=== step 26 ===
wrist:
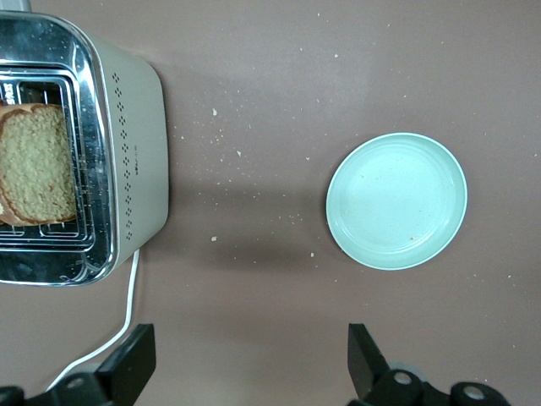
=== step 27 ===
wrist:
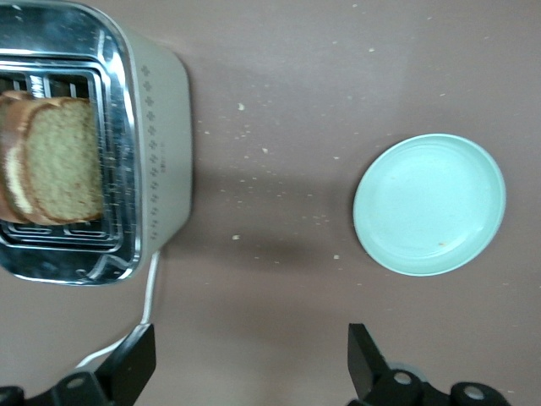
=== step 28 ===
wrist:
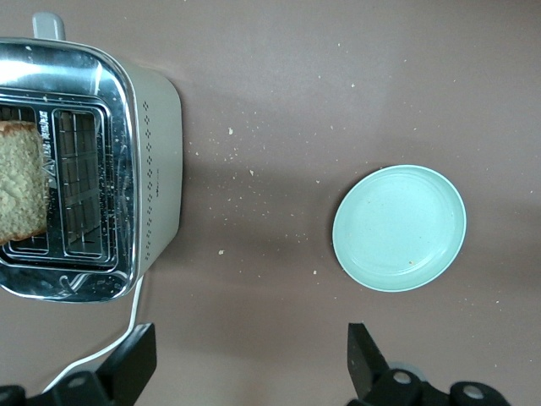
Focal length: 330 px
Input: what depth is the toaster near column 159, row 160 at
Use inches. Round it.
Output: It's about 14 in away.
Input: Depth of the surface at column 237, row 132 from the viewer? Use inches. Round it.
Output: Its depth is about 18 in.
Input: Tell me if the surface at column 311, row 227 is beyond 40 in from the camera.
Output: no
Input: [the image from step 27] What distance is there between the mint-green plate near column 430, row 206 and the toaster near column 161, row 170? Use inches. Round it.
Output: That's roughly 14 in.
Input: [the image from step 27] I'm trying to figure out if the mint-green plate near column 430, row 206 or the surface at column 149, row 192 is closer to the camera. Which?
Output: Should be the surface at column 149, row 192.
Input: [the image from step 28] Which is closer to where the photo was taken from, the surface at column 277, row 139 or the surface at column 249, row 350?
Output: It's the surface at column 277, row 139.
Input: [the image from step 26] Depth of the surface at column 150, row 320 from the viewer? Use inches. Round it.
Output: Approximately 21 in.
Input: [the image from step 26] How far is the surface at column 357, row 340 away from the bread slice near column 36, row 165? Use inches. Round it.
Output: Close to 12 in.
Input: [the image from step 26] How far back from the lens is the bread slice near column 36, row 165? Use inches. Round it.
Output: Maybe 11 in.
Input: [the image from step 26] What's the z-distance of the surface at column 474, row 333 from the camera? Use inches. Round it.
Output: Approximately 21 in.
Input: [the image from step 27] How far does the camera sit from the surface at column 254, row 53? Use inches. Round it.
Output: 17 in from the camera.
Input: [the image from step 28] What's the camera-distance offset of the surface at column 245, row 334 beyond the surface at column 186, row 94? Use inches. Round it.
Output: Roughly 4 in farther from the camera.
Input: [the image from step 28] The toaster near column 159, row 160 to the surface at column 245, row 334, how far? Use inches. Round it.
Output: The distance is about 13 in.
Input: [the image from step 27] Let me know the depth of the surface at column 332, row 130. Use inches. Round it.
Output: Depth: 17 in.
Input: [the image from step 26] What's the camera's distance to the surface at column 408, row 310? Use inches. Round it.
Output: The surface at column 408, row 310 sits about 21 in away.
